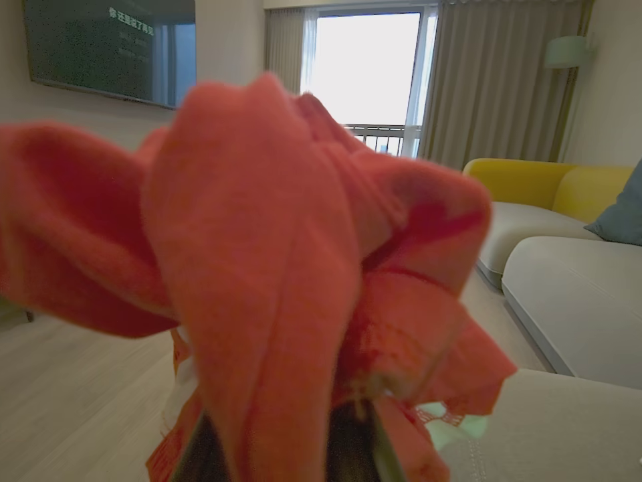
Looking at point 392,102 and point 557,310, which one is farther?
point 392,102

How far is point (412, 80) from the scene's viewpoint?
11.657 ft

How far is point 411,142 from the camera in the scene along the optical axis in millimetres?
3700

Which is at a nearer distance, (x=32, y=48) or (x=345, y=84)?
(x=32, y=48)

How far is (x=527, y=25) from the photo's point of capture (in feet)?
10.497

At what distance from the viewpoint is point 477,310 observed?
5.036 feet

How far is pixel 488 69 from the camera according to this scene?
10.916 ft

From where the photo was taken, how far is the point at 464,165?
137.61 inches

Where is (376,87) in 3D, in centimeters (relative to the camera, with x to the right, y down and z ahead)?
(59.3, -165.2, 364.0)

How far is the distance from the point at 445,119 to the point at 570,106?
109.3 cm

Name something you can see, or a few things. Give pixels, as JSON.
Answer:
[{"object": "jersey", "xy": [275, 268]}]

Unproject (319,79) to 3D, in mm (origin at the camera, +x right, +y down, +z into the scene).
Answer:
(-24, -1798, 3700)

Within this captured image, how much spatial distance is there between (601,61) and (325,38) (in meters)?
2.482

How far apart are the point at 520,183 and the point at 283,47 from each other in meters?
2.647

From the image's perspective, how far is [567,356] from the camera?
99.1cm

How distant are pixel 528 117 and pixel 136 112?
345.6 cm

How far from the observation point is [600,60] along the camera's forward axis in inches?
113.58

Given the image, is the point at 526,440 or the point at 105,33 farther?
the point at 105,33
